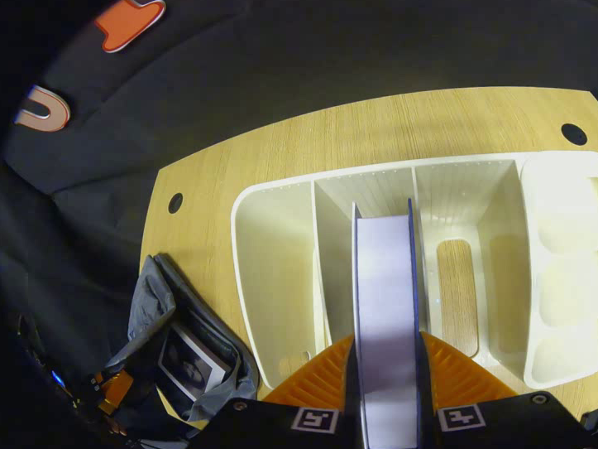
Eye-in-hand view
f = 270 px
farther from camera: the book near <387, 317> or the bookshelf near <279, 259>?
bookshelf

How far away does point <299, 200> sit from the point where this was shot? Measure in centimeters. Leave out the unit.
24.3

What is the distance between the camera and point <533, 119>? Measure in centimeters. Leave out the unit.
27.3

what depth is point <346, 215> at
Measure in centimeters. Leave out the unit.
26.1

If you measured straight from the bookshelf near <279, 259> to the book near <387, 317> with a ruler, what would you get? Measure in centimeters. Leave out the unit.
19.9

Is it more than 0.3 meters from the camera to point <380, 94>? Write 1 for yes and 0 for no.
1

